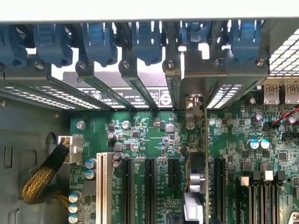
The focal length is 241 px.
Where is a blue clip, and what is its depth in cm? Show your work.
Position in the image: (141, 41)
Edges: (132, 44), (160, 41)
Apparent size = √((160 - 132)² + (44 - 41)²) = 28 px
True size ≈ 1.2 cm
Distance from the camera = focal length × true size / apparent size = 241 × 1.2 / 28 = 10.3 cm
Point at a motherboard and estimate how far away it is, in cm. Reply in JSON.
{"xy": [274, 160], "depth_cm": 21.5}
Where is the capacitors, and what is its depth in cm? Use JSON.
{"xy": [258, 143], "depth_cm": 21.0}
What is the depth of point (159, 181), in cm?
21.6
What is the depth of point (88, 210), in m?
0.215
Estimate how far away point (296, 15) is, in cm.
6.8
